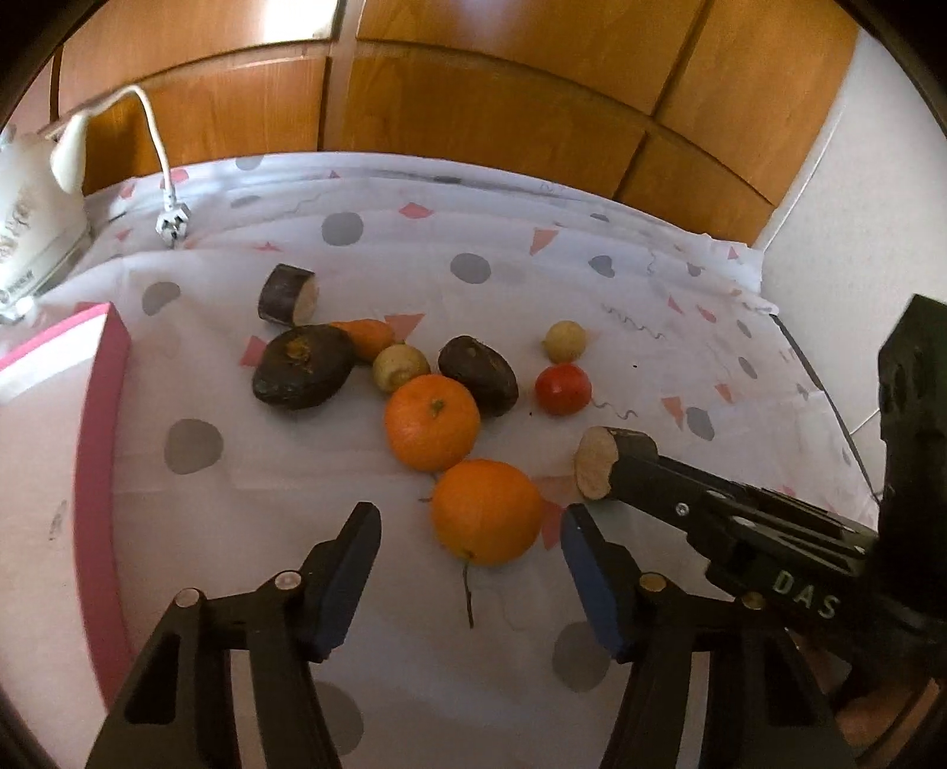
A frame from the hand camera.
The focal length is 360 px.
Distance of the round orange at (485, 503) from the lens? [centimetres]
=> Looks like 11.8 centimetres.
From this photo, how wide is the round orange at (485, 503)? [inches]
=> The round orange at (485, 503): about 1.6 inches.
